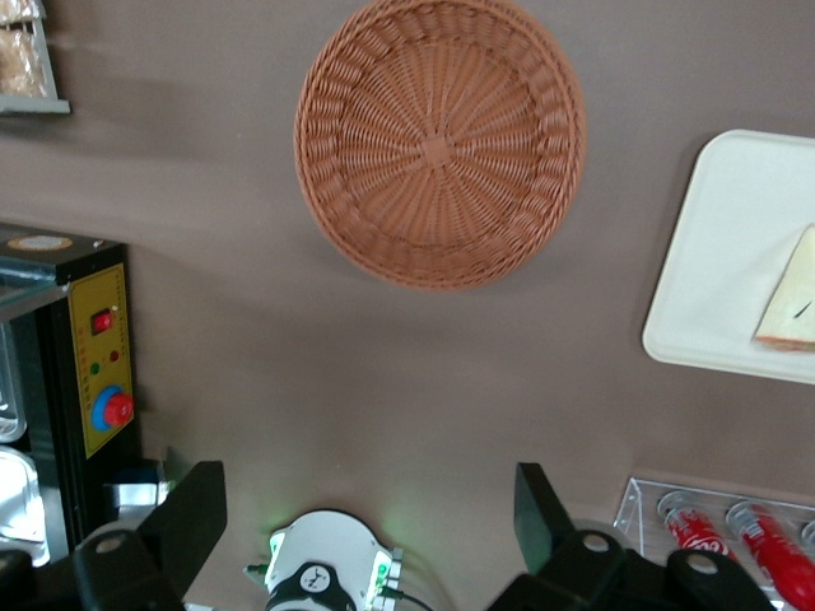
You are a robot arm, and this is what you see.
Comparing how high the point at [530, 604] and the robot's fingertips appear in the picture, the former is lower.
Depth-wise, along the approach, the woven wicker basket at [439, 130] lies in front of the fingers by 403 millimetres.
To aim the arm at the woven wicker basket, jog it 46 millimetres right and 184 millimetres up.
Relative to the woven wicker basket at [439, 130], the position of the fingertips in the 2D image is lower.
